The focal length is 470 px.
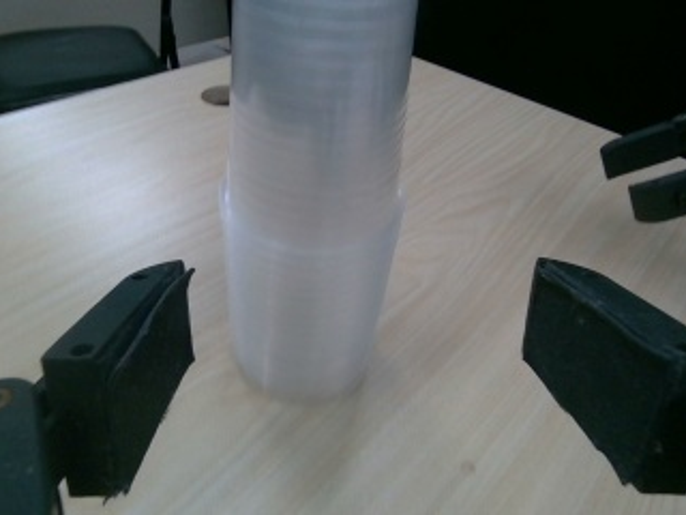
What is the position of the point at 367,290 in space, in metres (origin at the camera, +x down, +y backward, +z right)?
(0.014, -0.191, 0.010)

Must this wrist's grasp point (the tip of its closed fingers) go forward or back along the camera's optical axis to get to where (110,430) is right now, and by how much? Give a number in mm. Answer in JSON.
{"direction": "back", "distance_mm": 50}

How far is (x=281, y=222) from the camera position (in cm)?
15.2

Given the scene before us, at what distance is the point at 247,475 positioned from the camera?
19.2 centimetres

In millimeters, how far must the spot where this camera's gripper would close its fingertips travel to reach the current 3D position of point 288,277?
56

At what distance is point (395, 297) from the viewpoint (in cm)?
27.7

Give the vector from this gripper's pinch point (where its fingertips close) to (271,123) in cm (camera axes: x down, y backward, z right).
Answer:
(-4.7, -2.2, -2.4)

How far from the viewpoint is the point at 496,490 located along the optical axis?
0.201 m

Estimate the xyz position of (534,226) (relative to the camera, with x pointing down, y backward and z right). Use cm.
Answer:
(-2.2, -34.5, 13.8)

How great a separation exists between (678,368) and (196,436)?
0.187 metres

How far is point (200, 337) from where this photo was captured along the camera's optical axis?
0.239 metres

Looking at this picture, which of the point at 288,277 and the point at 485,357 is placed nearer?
the point at 288,277

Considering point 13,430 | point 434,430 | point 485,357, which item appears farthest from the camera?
point 485,357

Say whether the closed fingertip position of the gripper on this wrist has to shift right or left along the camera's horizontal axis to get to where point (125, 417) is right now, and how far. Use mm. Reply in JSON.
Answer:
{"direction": "left", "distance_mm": 35}

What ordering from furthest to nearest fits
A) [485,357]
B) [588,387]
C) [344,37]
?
[485,357], [344,37], [588,387]

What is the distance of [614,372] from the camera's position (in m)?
0.076

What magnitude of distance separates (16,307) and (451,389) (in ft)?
0.766

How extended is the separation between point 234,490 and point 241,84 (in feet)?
0.511

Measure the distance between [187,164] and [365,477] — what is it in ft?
0.865

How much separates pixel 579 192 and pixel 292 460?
31.5 centimetres

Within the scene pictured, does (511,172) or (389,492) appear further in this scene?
(511,172)

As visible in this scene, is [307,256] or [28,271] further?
[28,271]

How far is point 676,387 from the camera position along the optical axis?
66 mm

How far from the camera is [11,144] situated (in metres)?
0.350

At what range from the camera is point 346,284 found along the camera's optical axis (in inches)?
6.91

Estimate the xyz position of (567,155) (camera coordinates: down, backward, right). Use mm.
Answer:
(-92, -430, 200)
